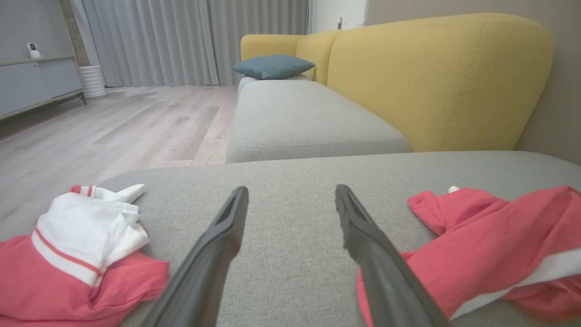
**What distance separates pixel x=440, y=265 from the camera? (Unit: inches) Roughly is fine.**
roughly 7 in

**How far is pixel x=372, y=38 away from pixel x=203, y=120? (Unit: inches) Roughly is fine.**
roughly 57 in

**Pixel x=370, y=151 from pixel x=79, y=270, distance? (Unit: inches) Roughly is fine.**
roughly 25 in

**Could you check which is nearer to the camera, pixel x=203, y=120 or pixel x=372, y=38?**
pixel x=372, y=38

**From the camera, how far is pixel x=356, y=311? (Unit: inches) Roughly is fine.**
roughly 8 in

